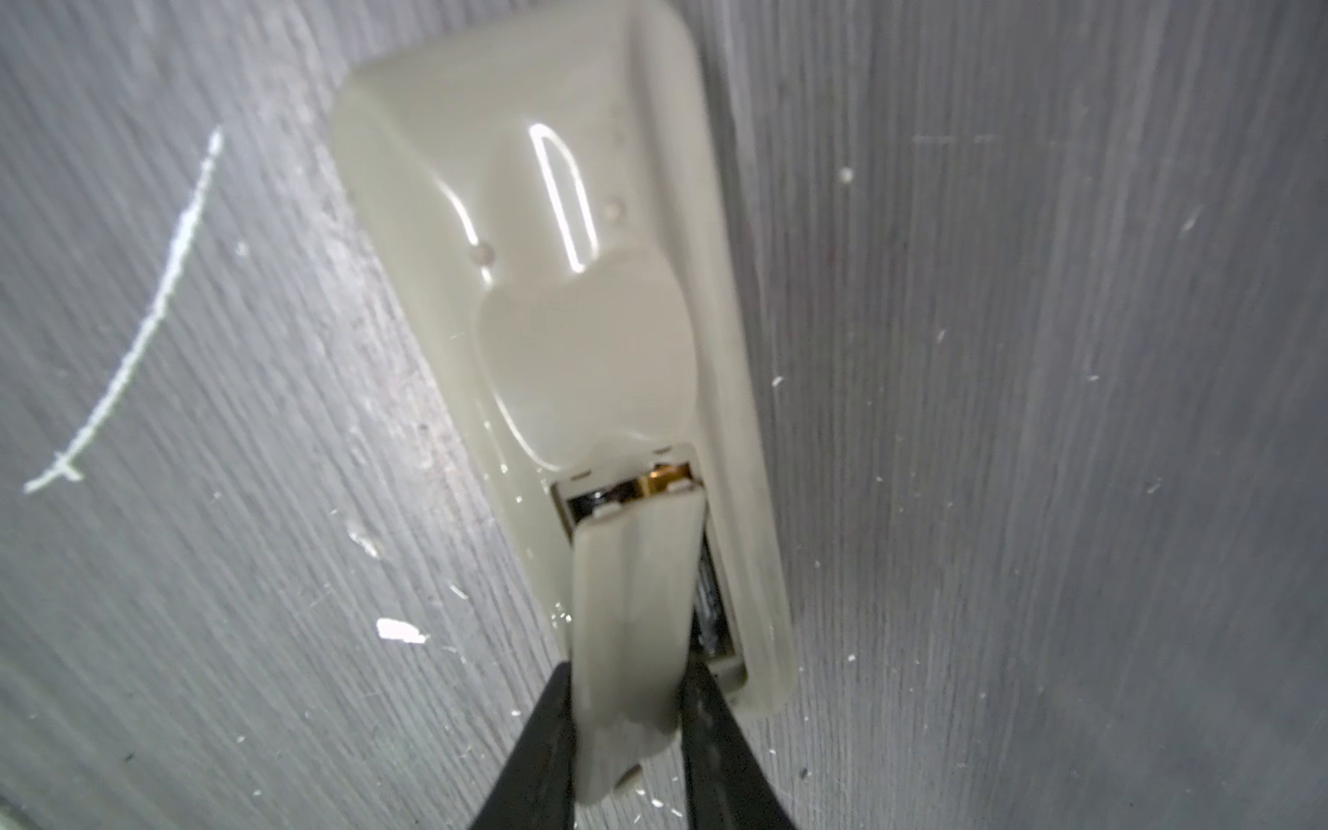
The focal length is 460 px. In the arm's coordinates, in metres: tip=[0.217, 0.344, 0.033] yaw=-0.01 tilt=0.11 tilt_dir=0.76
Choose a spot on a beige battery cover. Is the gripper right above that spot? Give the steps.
Beige battery cover: pixel (631, 588)
Going straight down, the gripper lands at: (628, 685)
Offset right in the picture ≈ 0.001 m
Offset up in the picture ≈ 0.029 m
Picture right, in the arm's axes = (cos(yaw), sin(yaw)) = (cos(-0.01), sin(-0.01)) = (1.000, -0.010)
Picture up, in the arm's axes = (-sin(yaw), cos(yaw)) = (0.010, 1.000)
Move = offset right × picture right + offset up × picture up = 0.001 × (1.000, -0.010) + 0.029 × (0.010, 1.000) = (0.001, 0.029) m
New position = tip + move = (0.217, 0.344) + (0.001, 0.029) = (0.218, 0.373) m
Length of the move = √(0.001² + 0.029²) = 0.029 m
Lined up (within 0.02 m)? 0.029 ≥ 0.02, so no
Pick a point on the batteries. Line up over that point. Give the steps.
Batteries: pixel (707, 597)
Going straight down, the gripper lands at: (628, 685)
Offset right in the picture ≈ 0.016 m
Offset up in the picture ≈ 0.019 m
Picture right, in the arm's axes = (cos(yaw), sin(yaw)) = (cos(-0.01), sin(-0.01)) = (1.000, -0.010)
Picture up, in the arm's axes = (-sin(yaw), cos(yaw)) = (0.010, 1.000)
Move = offset right × picture right + offset up × picture up = 0.016 × (1.000, -0.010) + 0.019 × (0.010, 1.000) = (0.016, 0.019) m
New position = tip + move = (0.217, 0.344) + (0.016, 0.019) = (0.233, 0.363) m
Length of the move = √(0.016² + 0.019²) = 0.025 m
Lined up before the move (within 0.02 m)? 0.025 ≥ 0.02, so no
